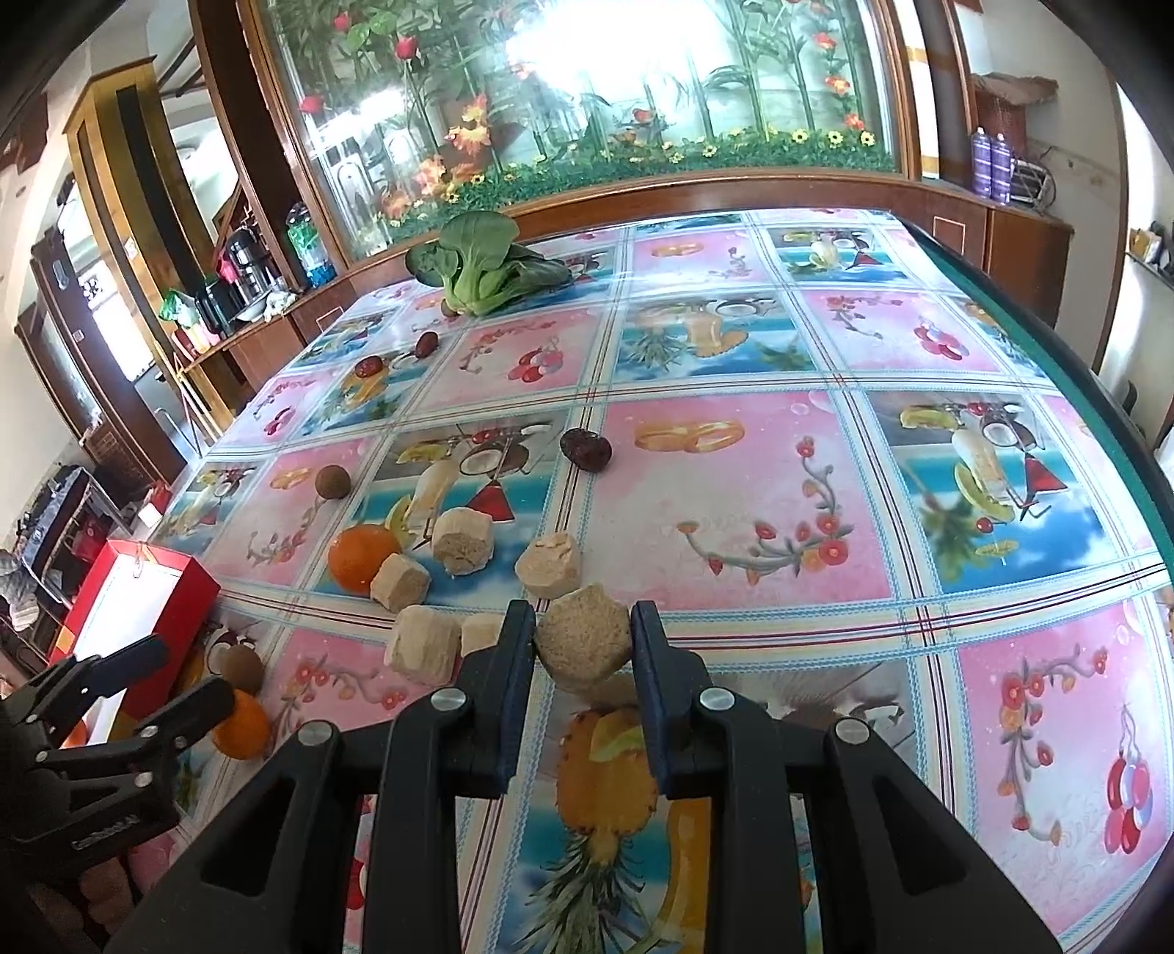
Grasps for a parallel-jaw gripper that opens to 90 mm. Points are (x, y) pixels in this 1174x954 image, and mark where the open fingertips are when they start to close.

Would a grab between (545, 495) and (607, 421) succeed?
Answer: Yes

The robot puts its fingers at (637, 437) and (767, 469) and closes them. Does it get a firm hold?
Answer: No

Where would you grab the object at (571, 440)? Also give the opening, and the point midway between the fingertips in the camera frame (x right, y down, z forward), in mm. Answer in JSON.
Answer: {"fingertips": [[553, 447], [624, 469]], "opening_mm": 43, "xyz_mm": [3, -19, 216]}

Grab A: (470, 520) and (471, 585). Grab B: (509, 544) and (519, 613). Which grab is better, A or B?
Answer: A

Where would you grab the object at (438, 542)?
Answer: [[467, 505], [478, 602]]

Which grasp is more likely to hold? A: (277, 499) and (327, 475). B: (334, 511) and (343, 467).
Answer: B

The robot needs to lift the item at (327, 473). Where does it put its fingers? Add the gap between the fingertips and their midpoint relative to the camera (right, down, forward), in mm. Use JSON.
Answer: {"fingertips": [[311, 496], [367, 472]], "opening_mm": 47, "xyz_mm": [-154, -8, 257]}

